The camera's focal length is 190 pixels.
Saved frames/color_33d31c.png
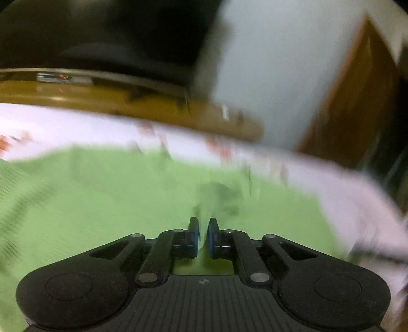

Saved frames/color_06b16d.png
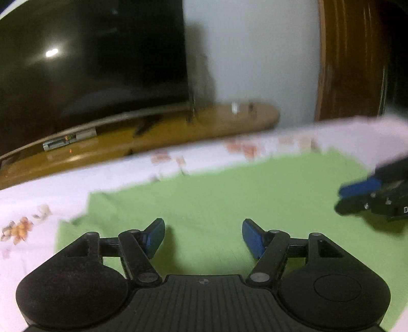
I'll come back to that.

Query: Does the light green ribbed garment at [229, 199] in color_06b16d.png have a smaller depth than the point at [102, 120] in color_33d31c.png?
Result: Yep.
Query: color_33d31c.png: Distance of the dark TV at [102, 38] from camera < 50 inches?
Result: Yep.
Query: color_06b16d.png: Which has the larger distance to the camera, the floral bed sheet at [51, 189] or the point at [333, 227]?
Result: The floral bed sheet at [51, 189].
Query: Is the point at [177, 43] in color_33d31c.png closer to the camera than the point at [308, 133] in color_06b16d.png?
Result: Nope.
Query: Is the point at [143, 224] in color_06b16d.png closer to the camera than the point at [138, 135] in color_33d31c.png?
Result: Yep.
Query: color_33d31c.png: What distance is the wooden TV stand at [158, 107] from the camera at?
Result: About 25.1 inches.
